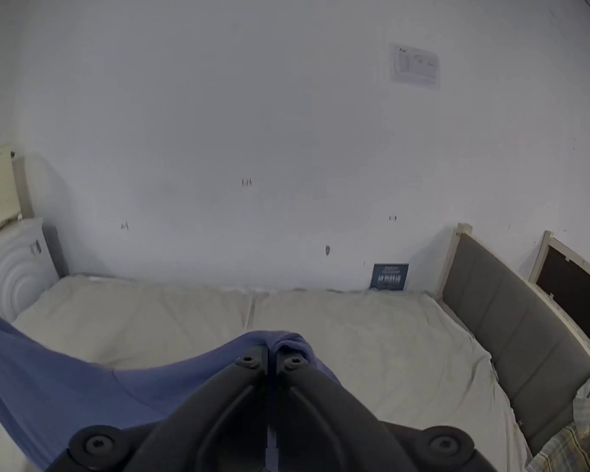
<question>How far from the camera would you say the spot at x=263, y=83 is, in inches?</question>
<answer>Its depth is about 31.4 in.</answer>
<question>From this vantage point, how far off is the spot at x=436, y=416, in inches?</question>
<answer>Maybe 18.6 in.</answer>
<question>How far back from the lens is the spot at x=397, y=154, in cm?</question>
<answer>89.4 cm or so.</answer>
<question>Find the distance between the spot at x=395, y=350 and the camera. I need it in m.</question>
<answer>About 0.722 m.</answer>
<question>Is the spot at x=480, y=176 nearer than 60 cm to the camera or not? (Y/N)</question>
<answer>N</answer>
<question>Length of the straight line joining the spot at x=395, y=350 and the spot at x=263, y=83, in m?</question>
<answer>approx 1.056 m</answer>
